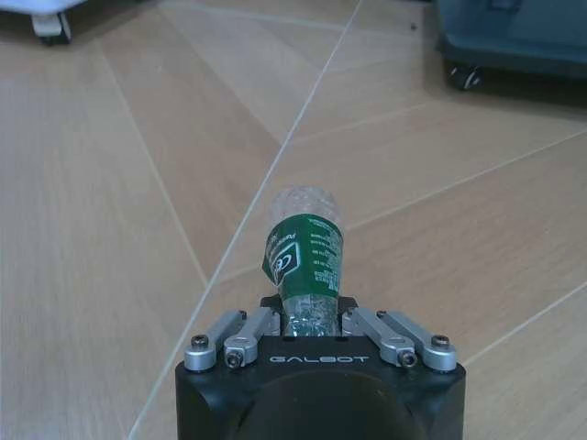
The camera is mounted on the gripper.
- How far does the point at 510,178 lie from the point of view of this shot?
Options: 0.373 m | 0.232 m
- 0.373 m
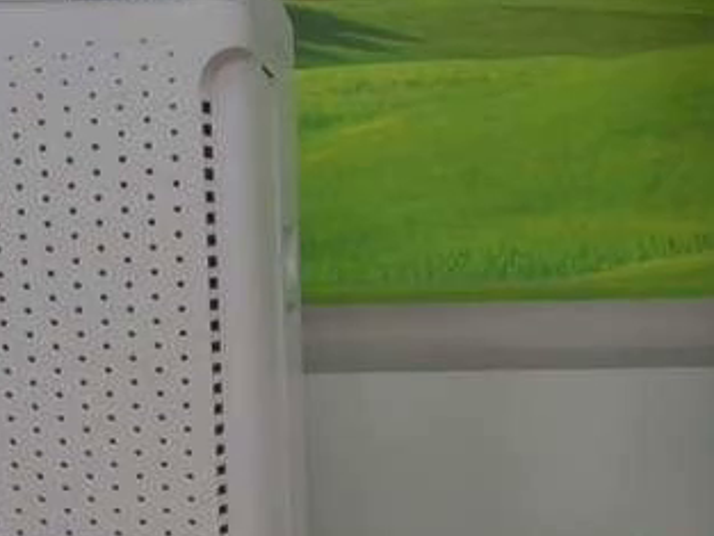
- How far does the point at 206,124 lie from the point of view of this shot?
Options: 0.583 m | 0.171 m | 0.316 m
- 0.583 m
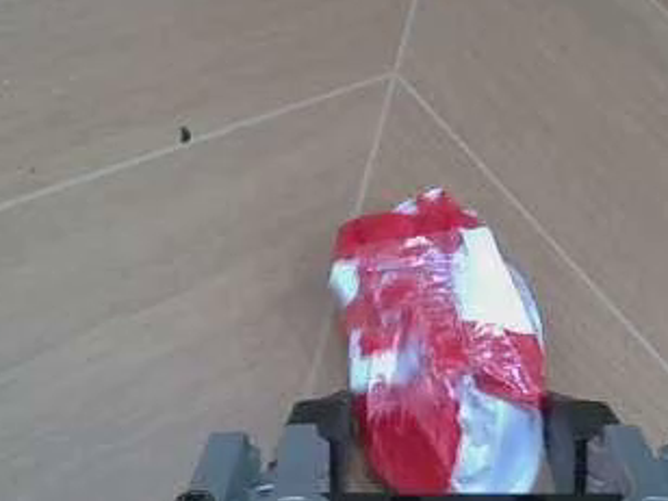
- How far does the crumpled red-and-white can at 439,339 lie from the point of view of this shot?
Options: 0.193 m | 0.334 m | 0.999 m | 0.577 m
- 0.193 m
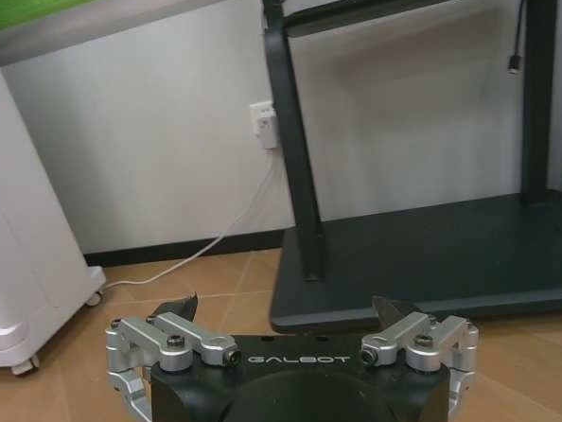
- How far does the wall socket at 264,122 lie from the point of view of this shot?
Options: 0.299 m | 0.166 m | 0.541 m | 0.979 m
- 0.979 m
